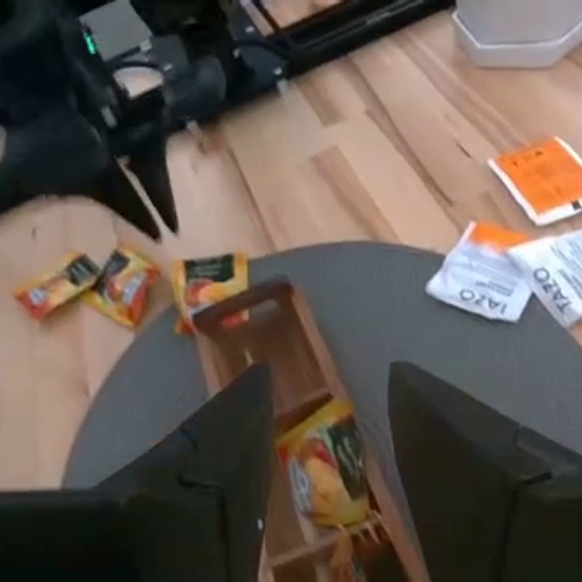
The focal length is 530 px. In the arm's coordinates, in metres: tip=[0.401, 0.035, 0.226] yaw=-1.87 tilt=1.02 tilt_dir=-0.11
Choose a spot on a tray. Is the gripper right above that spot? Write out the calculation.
Tray: at (278, 338)
Where the gripper would land: (424, 567)
Gap right in the image ≈ -0.081 m
Gap up in the image ≈ 0.152 m
Image right, in the arm's axes = (cos(yaw), sin(yaw)) = (cos(-1.87), sin(-1.87)) = (-0.295, -0.956)
Image up, in the arm's axes = (-sin(yaw), cos(yaw)) = (0.956, -0.295)
Move = gap right * image right + gap up * image up = -0.081 * (-0.295, -0.956) + 0.152 * (0.956, -0.295) = (0.169, 0.033) m
Target = tip + move = (0.401, 0.035) + (0.169, 0.033) = (0.570, 0.068) m
Distance to move = sqrt(0.169^2 + 0.033^2) = 0.172 m
Lined up (within 0.02 m)? 0.172 >= 0.02, so no
